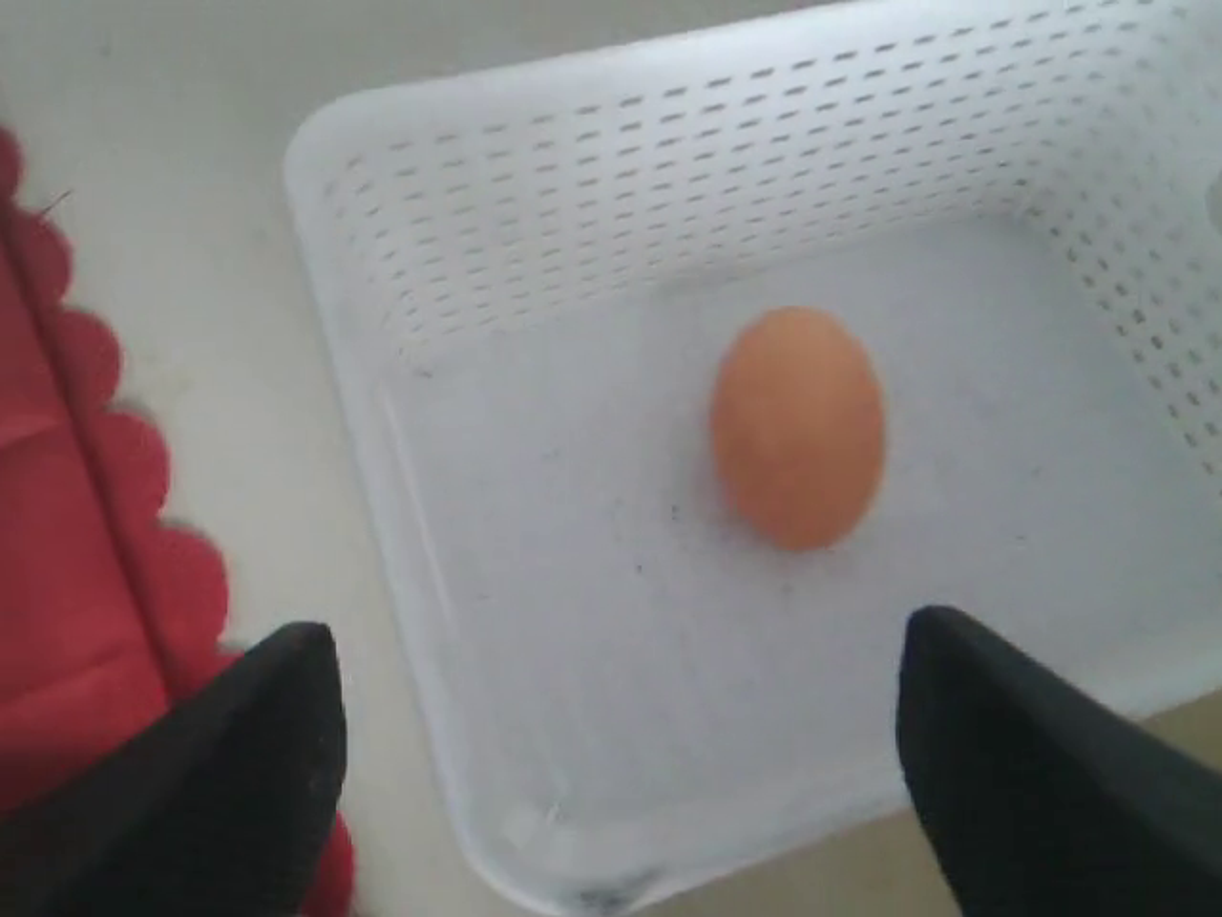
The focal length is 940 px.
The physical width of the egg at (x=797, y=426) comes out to 4.1 centimetres.
